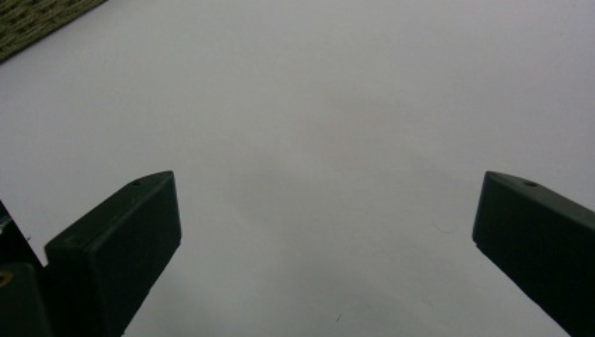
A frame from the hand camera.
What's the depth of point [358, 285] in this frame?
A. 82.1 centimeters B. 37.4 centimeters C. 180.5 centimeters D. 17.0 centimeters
D. 17.0 centimeters
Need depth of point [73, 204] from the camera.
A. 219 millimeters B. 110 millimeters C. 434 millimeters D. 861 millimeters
A. 219 millimeters
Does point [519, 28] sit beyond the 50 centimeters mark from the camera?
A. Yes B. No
B. No
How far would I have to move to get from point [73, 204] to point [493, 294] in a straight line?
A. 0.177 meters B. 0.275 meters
B. 0.275 meters
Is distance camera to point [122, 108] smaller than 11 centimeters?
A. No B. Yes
A. No
